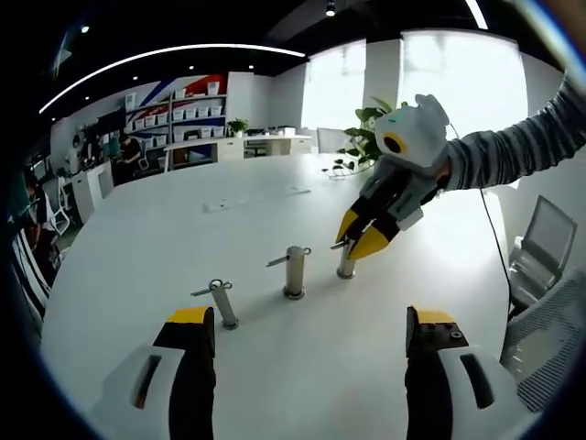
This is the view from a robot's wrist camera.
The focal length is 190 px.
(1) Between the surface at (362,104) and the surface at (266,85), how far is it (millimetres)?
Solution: 3494 millimetres.
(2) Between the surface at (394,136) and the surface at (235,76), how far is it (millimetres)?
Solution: 5767 millimetres.
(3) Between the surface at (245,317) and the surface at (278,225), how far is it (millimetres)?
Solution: 213 millimetres.
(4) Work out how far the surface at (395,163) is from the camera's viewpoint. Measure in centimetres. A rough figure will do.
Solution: 21 centimetres.
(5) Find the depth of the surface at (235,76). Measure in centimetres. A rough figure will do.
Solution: 388 centimetres.
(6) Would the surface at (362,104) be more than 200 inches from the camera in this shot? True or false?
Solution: False.
